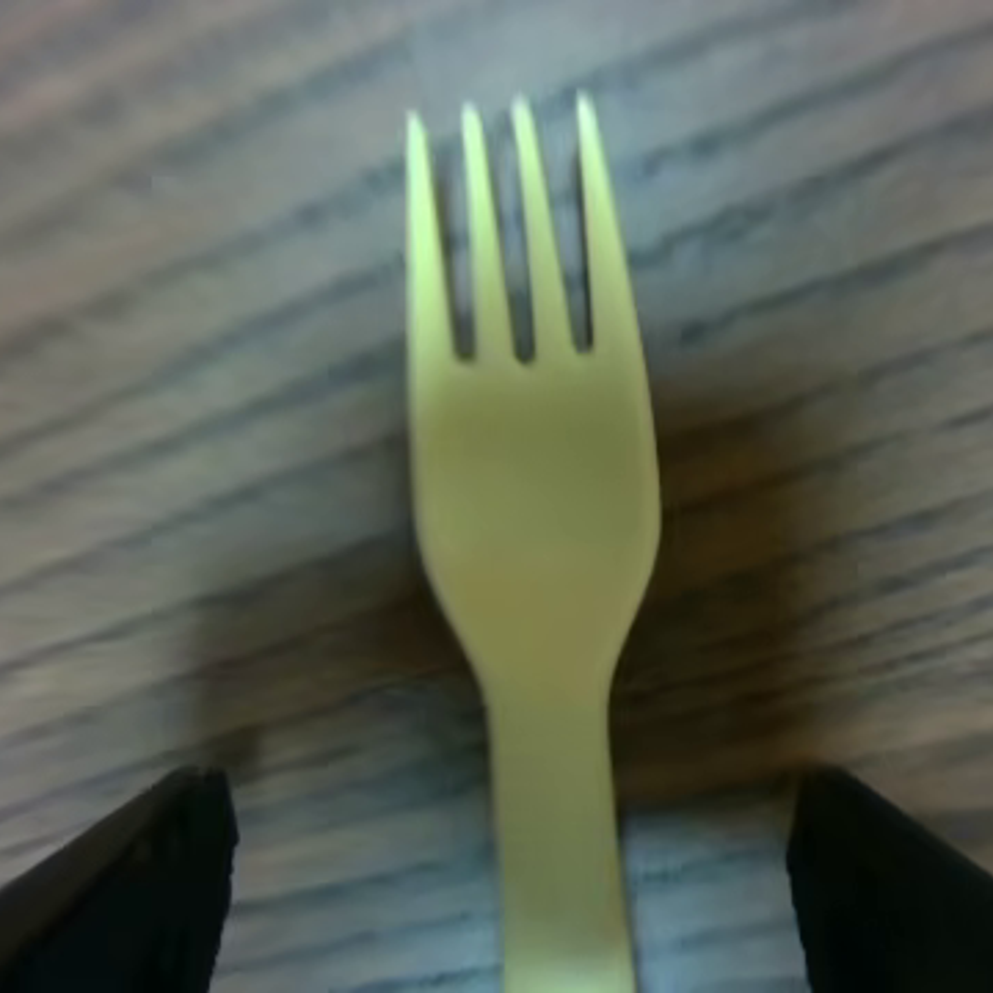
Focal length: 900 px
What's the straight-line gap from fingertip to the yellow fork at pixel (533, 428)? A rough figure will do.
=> About 0.04 m
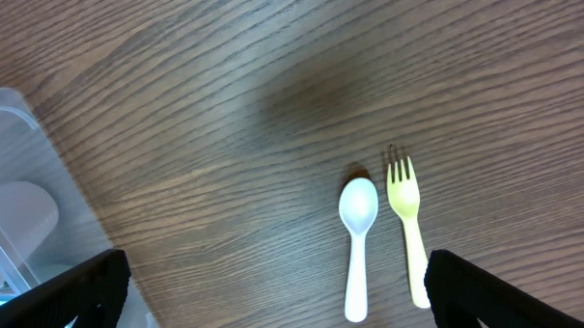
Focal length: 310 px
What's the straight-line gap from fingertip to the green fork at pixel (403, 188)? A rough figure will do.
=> About 0.20 m
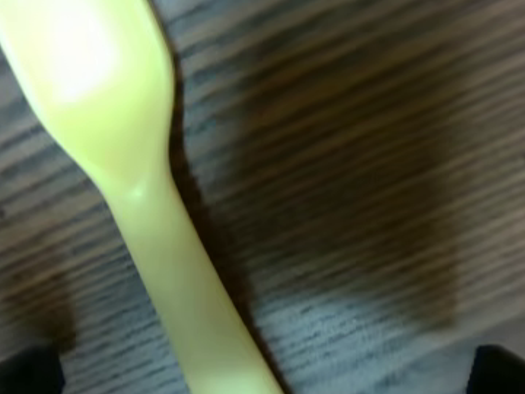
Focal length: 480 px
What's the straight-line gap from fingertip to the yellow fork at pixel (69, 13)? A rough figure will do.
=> About 0.07 m
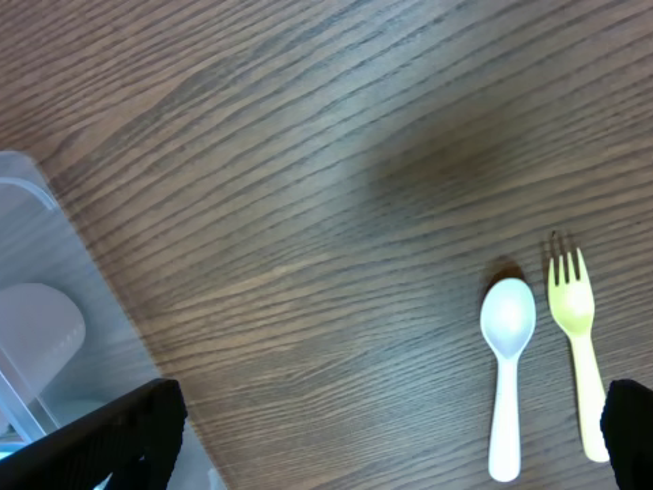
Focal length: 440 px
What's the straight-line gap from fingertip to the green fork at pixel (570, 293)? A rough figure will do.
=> About 0.20 m
